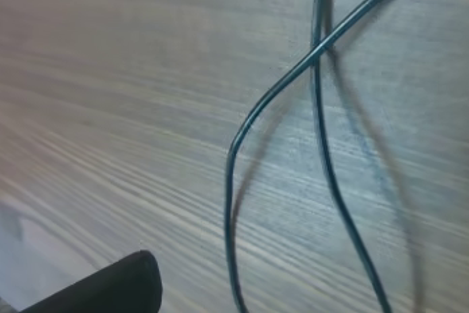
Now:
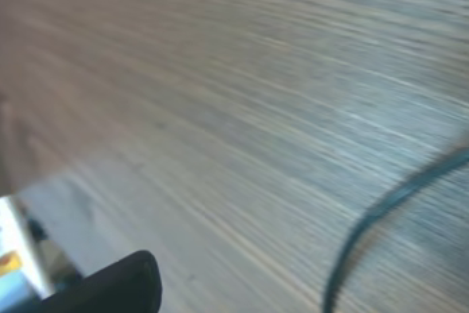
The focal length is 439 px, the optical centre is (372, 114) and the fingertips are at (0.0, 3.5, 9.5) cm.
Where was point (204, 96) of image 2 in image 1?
[122, 89]
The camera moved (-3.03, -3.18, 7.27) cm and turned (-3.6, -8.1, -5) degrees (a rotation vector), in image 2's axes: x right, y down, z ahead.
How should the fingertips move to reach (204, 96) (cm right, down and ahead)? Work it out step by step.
Same point in image 1: (122, 89)
Lens distortion: small
Without the rotation = (122, 89) rotated by (3.6, 8.1, 5) degrees = (201, 46)
Parallax in y = 46 − 96 = -50 px
Pixels from centre = 46 − 114 = -68 px
Depth = (focal length × move down − pixels from centre × move ahead) ÷ parallax = (439 × (-3.18) − (-68) × 7.27) ÷ (-50) = (-1396.02 − (-494.36)) ÷ (-50) = -901.66 ÷ (-50) = 18.0 cm
Right of the camera = (x − centre x) × depth ÷ focal length = (204 − 372) × 18.0 ÷ 439 = -6.9 cm
Down from the camera = (y − centre y) × depth ÷ focal length = (96 − 114) × 18.0 ÷ 439 = -0.7 cm
Offset = (right, down, depth) − fingertips = (-6.9, -0.7, 18.0) − (0.0, 3.5, 9.5) = (-6.9, -4.2, 8.5) cm
Between the fingers? no
